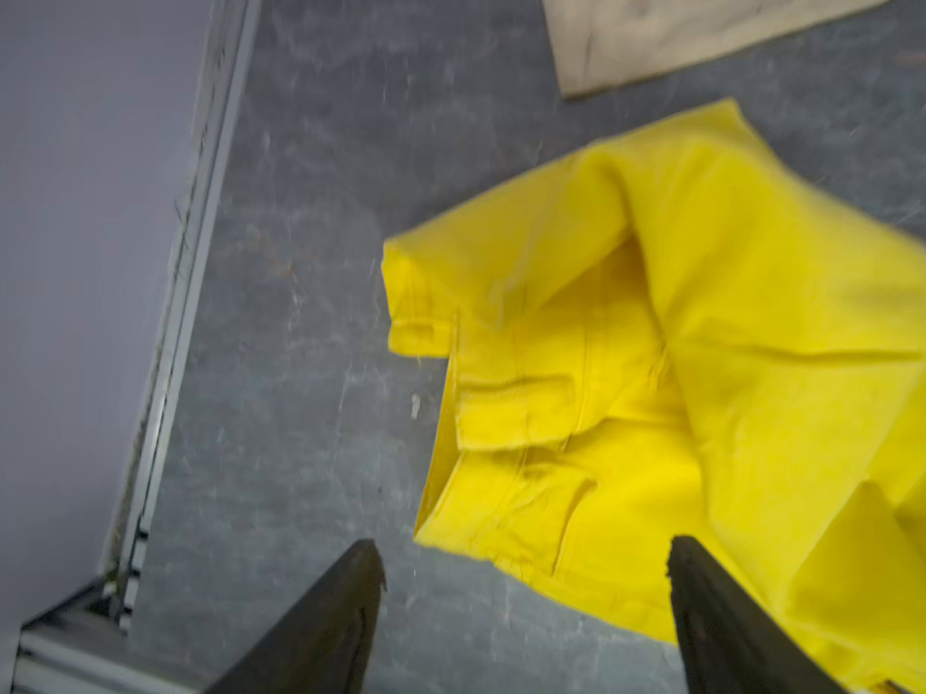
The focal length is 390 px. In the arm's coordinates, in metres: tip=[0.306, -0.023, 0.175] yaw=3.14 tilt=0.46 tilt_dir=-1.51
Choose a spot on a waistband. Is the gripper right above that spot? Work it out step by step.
Waistband: pixel (495, 408)
Going straight down, the gripper lands at: (519, 454)
Gap right in the image ~ -0.010 m
Gap up in the image ~ 0.022 m
Image right, in the arm's axes = (cos(yaw), sin(yaw)) = (cos(3.14), sin(3.14)) = (-1.000, 0.002)
Image up, in the arm's axes = (-sin(yaw), cos(yaw)) = (-0.002, -1.000)
Move = gap right * image right + gap up * image up = -0.010 * (-1.000, 0.002) + 0.022 * (-0.002, -1.000) = (0.010, -0.022) m
Target = tip + move = (0.306, -0.023) + (0.010, -0.022) = (0.316, -0.045) m
Distance to move = sqrt(0.010**2 + (-0.022)**2) = 0.024 m
Lined up (within 0.02 m)? 0.024 >= 0.02, so no
